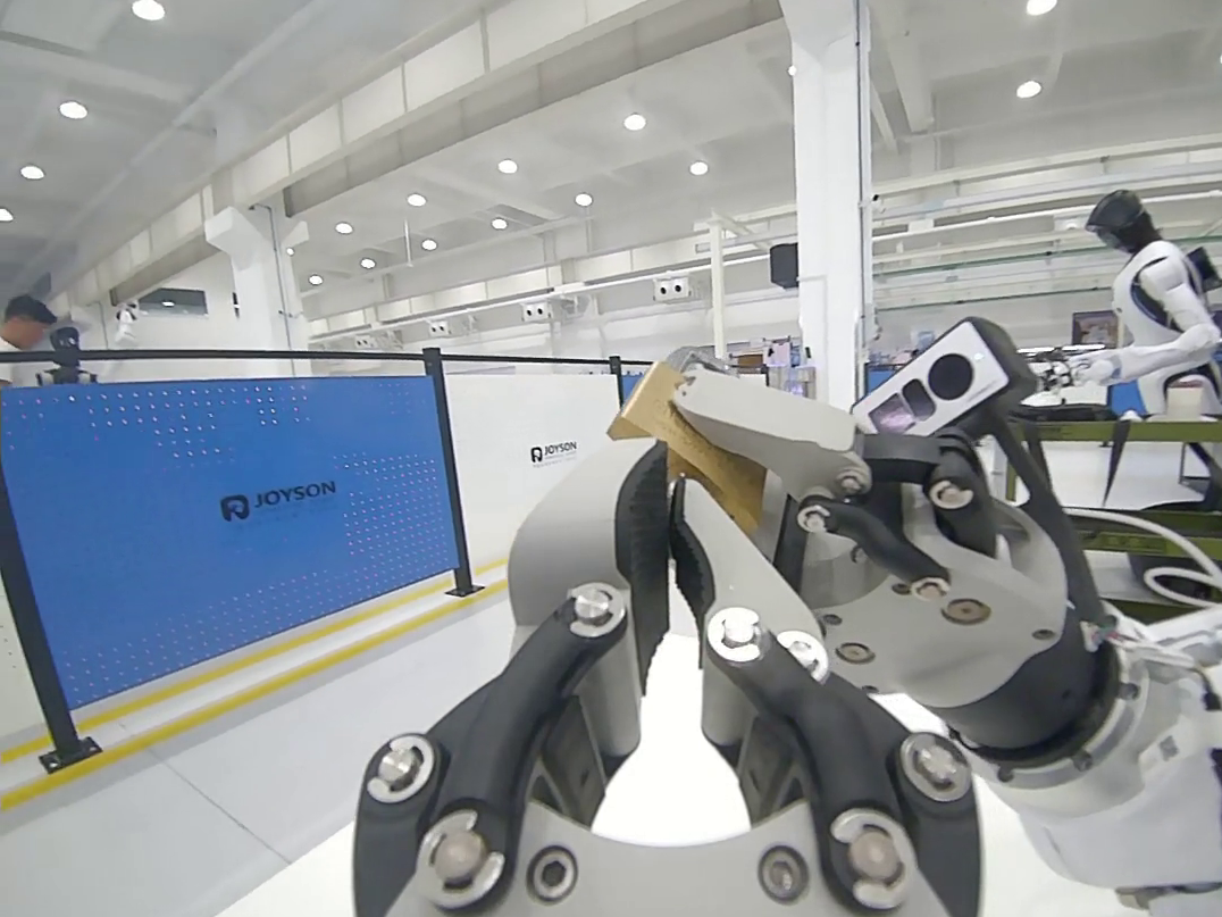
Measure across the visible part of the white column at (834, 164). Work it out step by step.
Physical span: about 80.2 cm
Endpoints: (797, 167), (870, 162)
Span in pixels = sqrt((870 - 797)^2 + (167 - 162)^2) = 73 px
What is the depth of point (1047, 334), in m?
6.766
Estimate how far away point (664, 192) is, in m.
7.674
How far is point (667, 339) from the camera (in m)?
7.460
